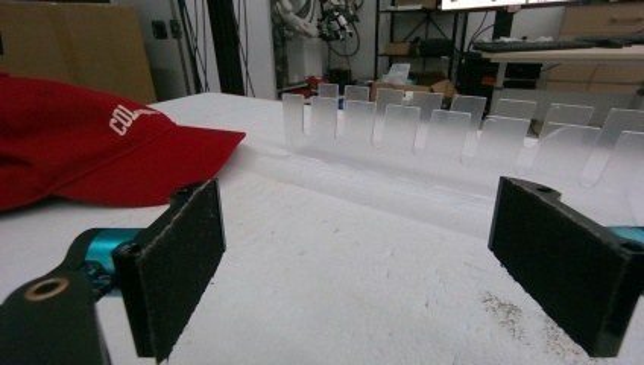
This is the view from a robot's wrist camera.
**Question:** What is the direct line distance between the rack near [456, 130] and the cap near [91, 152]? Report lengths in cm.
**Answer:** As the crow flies, the rack near [456, 130] to the cap near [91, 152] is 30.6 centimetres.

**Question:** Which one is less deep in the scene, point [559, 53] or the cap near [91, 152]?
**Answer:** In the comparison between point [559, 53] and the cap near [91, 152], the closer to the camera is the cap near [91, 152].

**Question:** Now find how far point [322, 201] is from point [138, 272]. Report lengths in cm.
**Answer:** Straight-line distance, point [138, 272] to point [322, 201]: 20.9 centimetres.

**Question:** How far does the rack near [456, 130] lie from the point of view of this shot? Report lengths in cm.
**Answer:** The camera is separated from the rack near [456, 130] by 24.8 centimetres.

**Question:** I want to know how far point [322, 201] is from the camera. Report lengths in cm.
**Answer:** From where the picture was taken, point [322, 201] is about 26.6 centimetres away.

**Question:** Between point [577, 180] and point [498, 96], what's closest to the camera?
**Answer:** Of point [577, 180] and point [498, 96], the lower depth value goes to point [577, 180].

